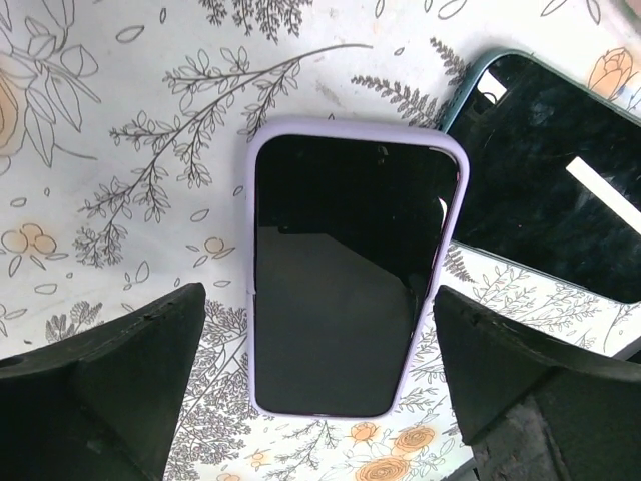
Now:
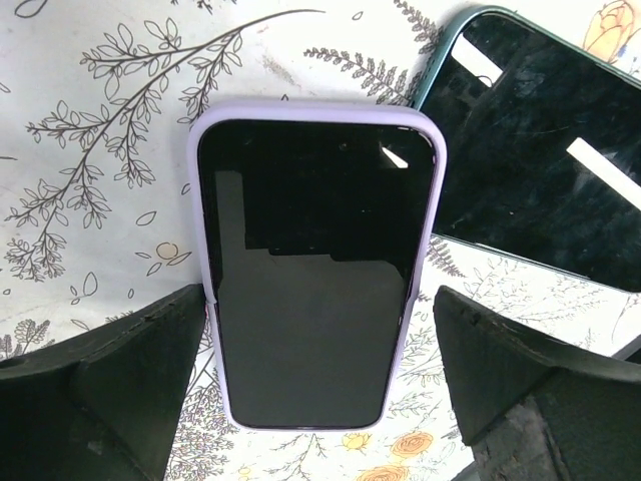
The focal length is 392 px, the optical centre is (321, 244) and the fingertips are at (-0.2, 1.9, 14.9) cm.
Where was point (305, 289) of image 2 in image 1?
[335, 284]
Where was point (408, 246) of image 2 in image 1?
[428, 250]
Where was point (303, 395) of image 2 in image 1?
[323, 382]
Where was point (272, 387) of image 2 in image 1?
[296, 373]
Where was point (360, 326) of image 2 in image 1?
[380, 320]
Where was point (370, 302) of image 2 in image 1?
[391, 298]
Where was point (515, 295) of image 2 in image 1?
[518, 300]
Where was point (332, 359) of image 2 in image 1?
[352, 349]
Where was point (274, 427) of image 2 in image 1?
[292, 413]
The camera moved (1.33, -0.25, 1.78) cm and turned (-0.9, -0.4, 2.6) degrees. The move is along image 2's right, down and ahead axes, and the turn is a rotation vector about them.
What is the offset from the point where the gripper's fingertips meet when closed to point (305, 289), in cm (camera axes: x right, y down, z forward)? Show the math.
Match in image 1: (335, 284)
Lens distortion: small
Without the rotation = (335, 284) rotated by (0.9, 0.4, -2.6) degrees = (339, 277)
Disparity in x = 339 - 305 = 34 px
Pixels from centre = 339 - 321 = 18 px
Depth = (focal length * move right - pixels from centre * move ahead) / disparity = (392 * 1.33 - 18 * 1.78) / 34 = (521.36 - 32.04) / 34 = 489.32 / 34 = 14.4 cm
Right of the camera = (x - centre x) * depth / focal length = (305 - 321) * 14.4 / 392 = -0.6 cm
Down from the camera = (y - centre y) * depth / focal length = (289 - 244) * 14.4 / 392 = 1.7 cm
From the fingertips = (right, down, depth) - fingertips = (-0.6, 1.7, 14.4) - (-0.2, 1.9, 14.9) = (-0.4, -0.2, -0.5) cm
Is that point where the fingertips would close? yes
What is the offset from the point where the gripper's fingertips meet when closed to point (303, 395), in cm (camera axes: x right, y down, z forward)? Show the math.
Match in image 1: (323, 382)
Lens distortion: small
Without the rotation = (323, 382) rotated by (0.9, 0.4, -2.6) degrees = (332, 375)
Disparity in x = 332 - 303 = 29 px
Pixels from centre = 332 - 321 = 11 px
Depth = (focal length * move right - pixels from centre * move ahead) / disparity = (392 * 1.33 - 11 * 1.78) / 29 = (521.36 - 19.58) / 29 = 501.78 / 29 = 17.3 cm
Right of the camera = (x - centre x) * depth / focal length = (303 - 321) * 17.3 / 392 = -0.8 cm
Down from the camera = (y - centre y) * depth / focal length = (395 - 244) * 17.3 / 392 = 6.7 cm
From the fingertips = (right, down, depth) - fingertips = (-0.8, 6.7, 17.3) - (-0.2, 1.9, 14.9) = (-0.6, 4.8, 2.4) cm
Is that point where the fingertips would close? no
